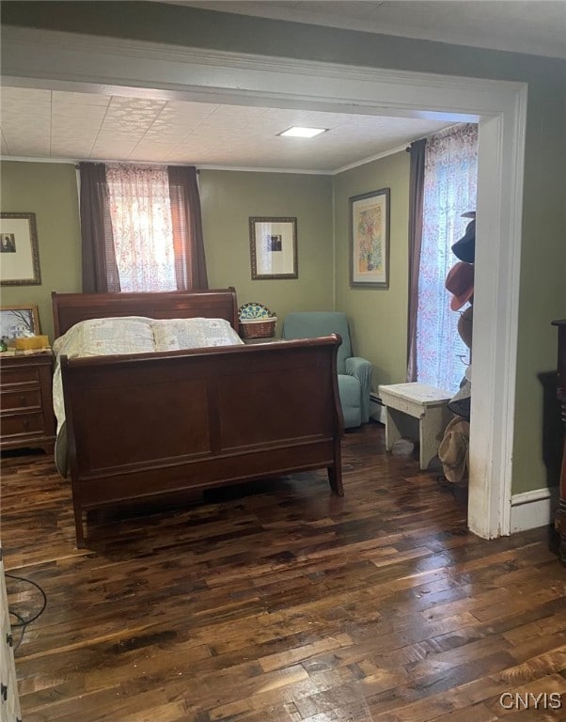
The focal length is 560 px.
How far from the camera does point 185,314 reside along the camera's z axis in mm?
5055

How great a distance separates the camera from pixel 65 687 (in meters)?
1.93

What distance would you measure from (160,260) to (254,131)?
64.9 inches

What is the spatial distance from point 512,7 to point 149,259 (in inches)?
142

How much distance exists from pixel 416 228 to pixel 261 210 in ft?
5.68

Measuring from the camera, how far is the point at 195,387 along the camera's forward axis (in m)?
3.13

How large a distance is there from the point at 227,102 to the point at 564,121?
1655 mm

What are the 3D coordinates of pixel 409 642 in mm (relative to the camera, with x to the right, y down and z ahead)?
(483, 1076, 2121)

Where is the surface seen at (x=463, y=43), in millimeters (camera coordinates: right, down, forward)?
(792, -1396, 2441)

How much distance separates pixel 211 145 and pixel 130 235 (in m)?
1.17

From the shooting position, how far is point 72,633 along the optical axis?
2225 millimetres

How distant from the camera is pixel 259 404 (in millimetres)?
3291

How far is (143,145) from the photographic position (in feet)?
13.8

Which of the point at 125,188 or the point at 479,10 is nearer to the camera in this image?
the point at 479,10

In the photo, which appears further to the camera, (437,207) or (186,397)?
(437,207)

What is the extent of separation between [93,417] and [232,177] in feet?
10.4

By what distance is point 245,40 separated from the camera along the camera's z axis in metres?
2.13

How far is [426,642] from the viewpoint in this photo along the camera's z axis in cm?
212

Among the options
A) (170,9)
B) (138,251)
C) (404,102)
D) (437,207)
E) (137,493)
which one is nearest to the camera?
(170,9)

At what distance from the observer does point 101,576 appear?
8.63ft

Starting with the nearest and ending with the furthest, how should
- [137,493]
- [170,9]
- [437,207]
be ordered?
[170,9] → [137,493] → [437,207]

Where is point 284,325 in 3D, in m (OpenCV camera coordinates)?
(0.01, -0.35, 5.56)

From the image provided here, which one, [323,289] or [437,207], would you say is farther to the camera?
[323,289]
